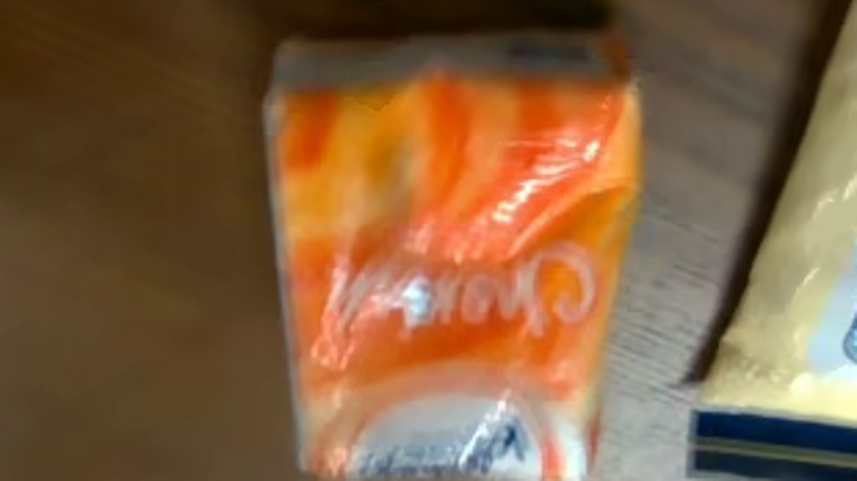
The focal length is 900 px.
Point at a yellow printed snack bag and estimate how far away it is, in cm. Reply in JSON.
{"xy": [451, 139], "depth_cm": 12.2}
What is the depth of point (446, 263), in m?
0.129
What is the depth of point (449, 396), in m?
0.137
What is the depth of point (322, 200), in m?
0.128
